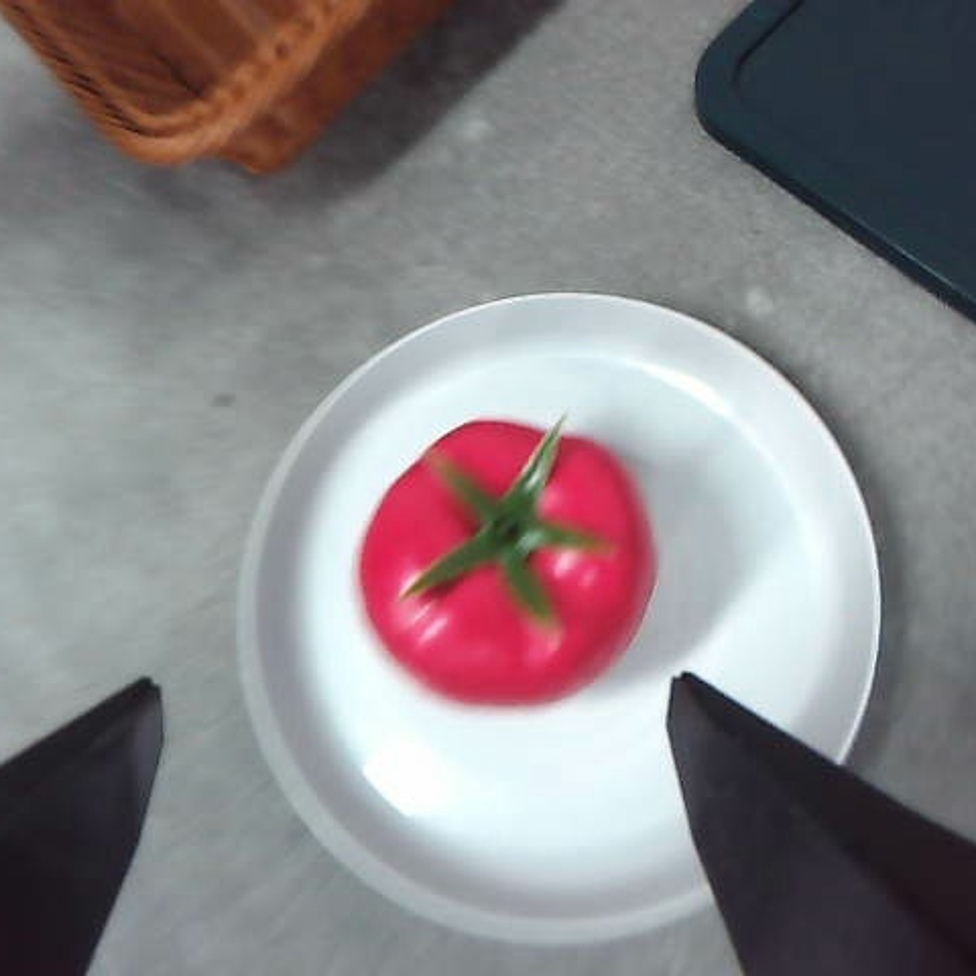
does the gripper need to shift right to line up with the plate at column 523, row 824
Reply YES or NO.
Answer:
YES.
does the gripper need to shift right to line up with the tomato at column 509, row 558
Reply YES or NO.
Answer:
YES.
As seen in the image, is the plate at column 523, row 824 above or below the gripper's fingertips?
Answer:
Below.
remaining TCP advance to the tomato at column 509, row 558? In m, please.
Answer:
0.107
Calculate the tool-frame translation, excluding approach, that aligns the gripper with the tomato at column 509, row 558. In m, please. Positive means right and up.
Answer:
0.023, -0.030
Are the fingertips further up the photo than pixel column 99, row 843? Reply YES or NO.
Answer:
YES.
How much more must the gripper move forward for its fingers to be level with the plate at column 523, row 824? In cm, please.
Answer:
10.9
